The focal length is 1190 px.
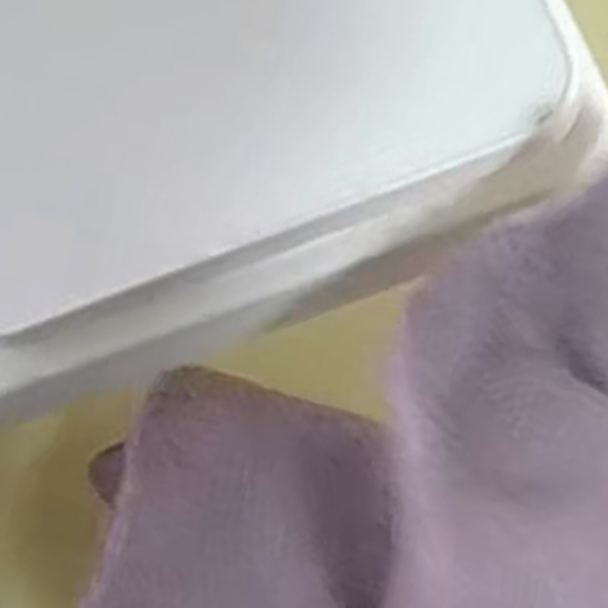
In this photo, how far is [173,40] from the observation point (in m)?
0.235

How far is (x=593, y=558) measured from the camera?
17.3cm

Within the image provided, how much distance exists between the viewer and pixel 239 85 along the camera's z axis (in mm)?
230

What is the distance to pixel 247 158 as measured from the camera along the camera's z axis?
0.223 metres

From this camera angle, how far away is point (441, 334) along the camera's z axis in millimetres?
188

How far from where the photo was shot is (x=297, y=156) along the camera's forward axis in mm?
220

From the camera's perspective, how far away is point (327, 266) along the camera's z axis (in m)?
0.223

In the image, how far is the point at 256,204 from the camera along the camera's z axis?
21.8 cm

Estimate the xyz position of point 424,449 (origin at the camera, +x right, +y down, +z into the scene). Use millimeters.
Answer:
(17, 21, 172)

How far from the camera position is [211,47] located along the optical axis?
0.234 metres

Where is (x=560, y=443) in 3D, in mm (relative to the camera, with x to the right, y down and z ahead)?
(36, 20, 172)

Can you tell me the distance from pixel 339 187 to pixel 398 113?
0.059 feet

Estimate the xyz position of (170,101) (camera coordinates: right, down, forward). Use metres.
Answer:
(-0.026, -0.040, 0.231)
